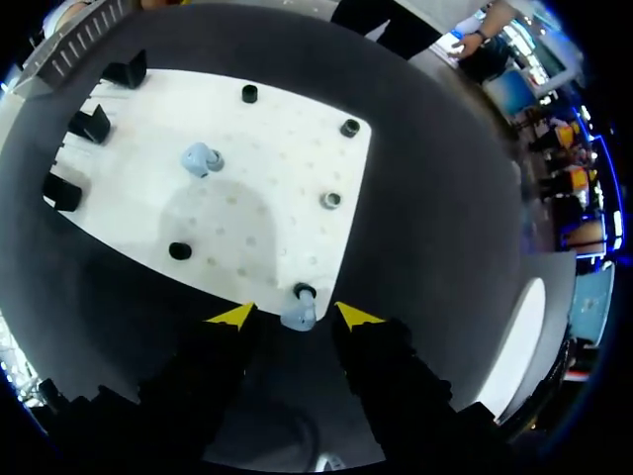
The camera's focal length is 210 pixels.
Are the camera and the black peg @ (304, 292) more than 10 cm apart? yes
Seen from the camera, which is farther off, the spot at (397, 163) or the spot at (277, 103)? the spot at (397, 163)
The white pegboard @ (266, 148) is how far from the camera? 13 cm
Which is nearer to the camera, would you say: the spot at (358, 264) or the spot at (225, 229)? the spot at (225, 229)
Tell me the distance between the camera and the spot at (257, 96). 13 cm
